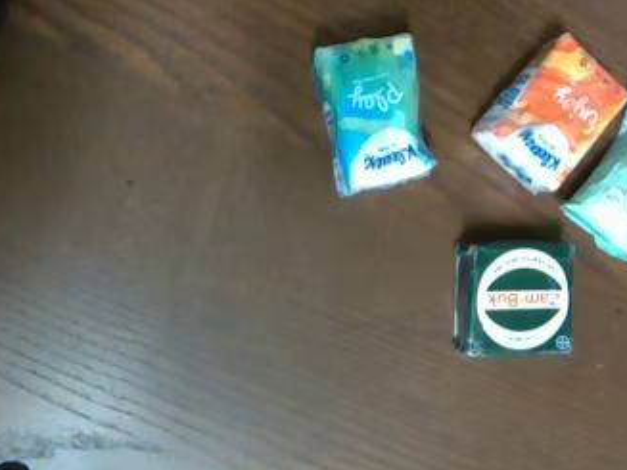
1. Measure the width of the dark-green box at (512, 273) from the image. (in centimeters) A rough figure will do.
The dark-green box at (512, 273) has a width of 7 cm.
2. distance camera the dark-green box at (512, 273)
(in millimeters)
The depth of the dark-green box at (512, 273) is 340 mm.
